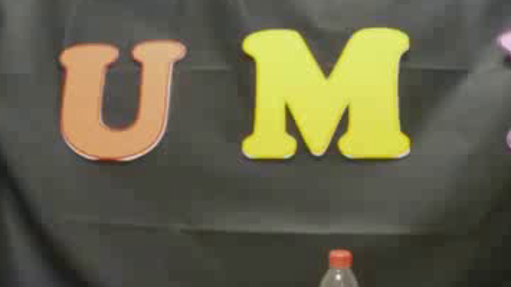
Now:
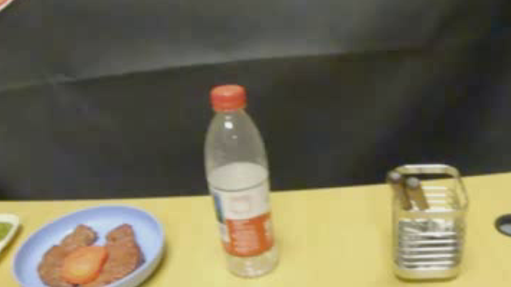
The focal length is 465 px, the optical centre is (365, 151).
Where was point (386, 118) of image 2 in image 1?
[443, 283]
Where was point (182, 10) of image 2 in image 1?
[288, 188]
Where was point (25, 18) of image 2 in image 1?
[155, 169]
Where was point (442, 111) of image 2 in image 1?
[489, 278]
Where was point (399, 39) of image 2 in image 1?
[456, 221]
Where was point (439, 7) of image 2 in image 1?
[489, 195]
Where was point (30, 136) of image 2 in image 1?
[146, 263]
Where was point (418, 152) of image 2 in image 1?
out of view
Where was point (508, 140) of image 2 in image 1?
out of view
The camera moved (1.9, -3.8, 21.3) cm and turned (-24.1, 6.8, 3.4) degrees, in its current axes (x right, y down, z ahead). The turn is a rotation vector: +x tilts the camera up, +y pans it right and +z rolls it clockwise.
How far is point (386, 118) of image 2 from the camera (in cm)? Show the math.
Match in image 1: (443, 283)
Lens distortion: too large to triangulate
Depth by eye ≈ 79.7 cm
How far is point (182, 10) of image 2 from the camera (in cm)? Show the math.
Match in image 1: (288, 188)
Lens distortion: too large to triangulate
Depth by eye ≈ 66.9 cm
